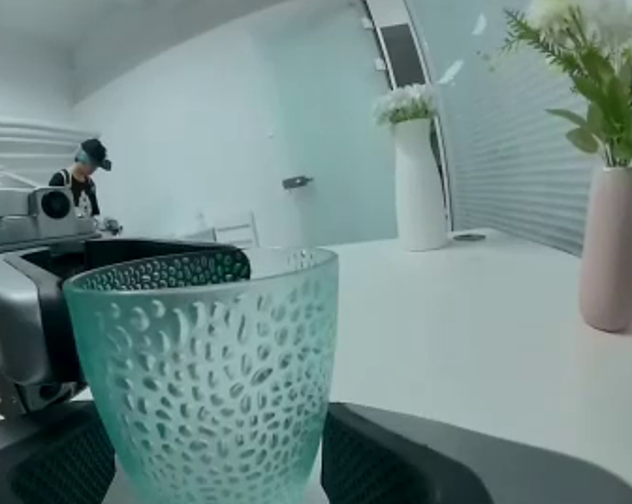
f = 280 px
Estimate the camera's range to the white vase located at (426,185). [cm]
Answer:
53.3 centimeters.
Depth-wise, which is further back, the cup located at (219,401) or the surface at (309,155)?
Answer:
The surface at (309,155).
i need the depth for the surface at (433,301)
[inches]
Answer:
12.9 inches.
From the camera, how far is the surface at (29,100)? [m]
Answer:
1.709 meters.
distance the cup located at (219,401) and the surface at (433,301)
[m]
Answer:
0.315 meters.
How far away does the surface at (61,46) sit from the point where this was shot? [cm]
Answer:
196.6 centimeters.
